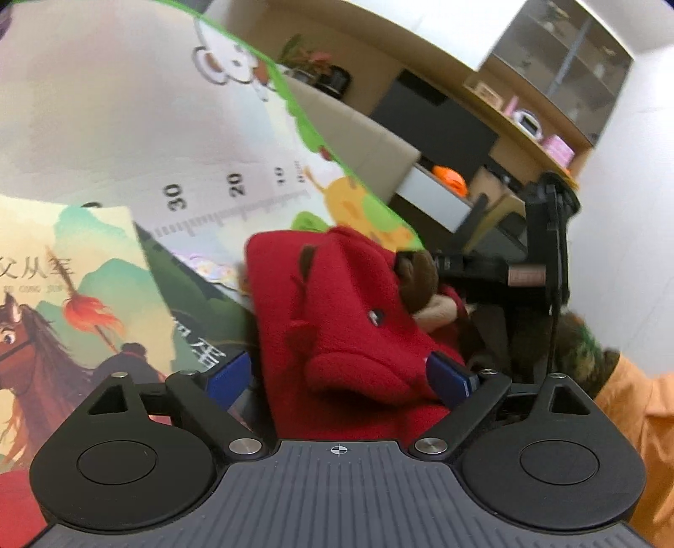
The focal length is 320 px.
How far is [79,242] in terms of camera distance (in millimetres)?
163

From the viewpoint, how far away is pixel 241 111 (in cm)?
37.7

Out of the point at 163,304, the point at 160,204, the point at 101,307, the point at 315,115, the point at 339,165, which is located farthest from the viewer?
the point at 315,115

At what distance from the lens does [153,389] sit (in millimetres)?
79

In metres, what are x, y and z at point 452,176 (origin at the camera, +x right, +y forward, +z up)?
(0.586, 1.497, 0.531)

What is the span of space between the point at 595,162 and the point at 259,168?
6.499ft

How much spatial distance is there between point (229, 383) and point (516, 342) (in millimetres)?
191

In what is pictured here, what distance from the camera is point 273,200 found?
439 mm

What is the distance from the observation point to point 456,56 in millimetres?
1157

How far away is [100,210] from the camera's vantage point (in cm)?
19.7

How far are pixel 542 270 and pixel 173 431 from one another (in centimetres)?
22.9

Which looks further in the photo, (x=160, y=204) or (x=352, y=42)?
(x=352, y=42)

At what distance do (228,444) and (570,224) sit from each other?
75.59 inches

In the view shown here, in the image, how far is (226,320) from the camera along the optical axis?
0.229 meters

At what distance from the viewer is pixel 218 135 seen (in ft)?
1.115

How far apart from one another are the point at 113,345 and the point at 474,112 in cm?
209.0

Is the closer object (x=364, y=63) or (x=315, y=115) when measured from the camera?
(x=315, y=115)

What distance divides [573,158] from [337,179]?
6.212 feet

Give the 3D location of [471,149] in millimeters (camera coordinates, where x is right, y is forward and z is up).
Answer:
(768, 1605, 755)

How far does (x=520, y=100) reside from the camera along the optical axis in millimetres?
1537

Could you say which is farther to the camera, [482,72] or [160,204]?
[482,72]

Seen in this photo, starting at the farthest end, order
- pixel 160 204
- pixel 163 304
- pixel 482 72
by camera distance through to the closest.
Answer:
pixel 482 72 > pixel 160 204 > pixel 163 304

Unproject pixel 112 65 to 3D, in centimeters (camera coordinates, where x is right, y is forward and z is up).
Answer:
(-21.8, 18.8, 20.6)
